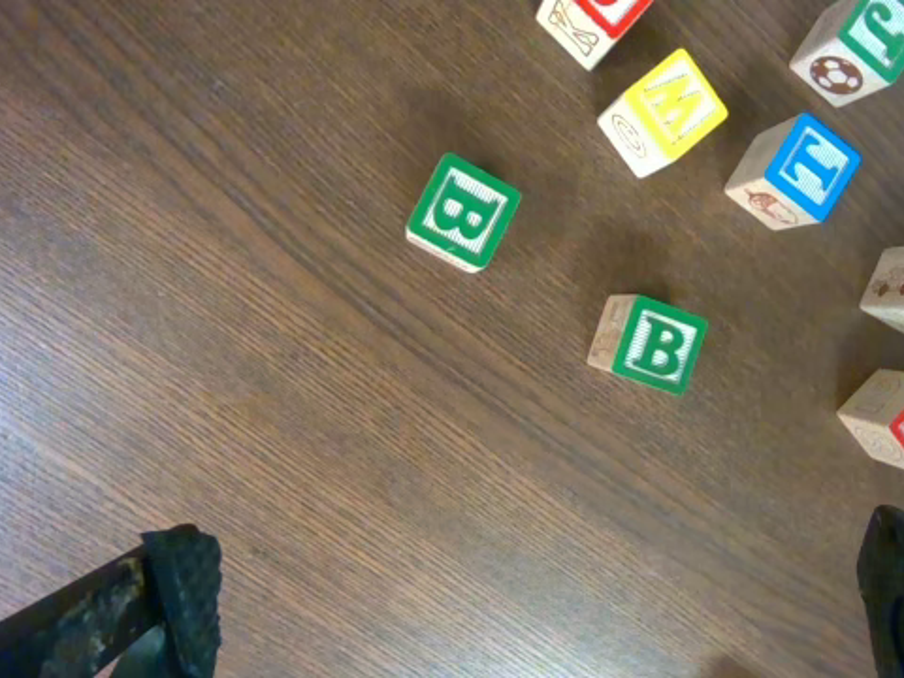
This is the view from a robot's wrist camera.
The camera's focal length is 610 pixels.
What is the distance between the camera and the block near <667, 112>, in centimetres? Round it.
22

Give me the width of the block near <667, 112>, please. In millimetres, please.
28

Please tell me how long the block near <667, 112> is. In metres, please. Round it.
0.04

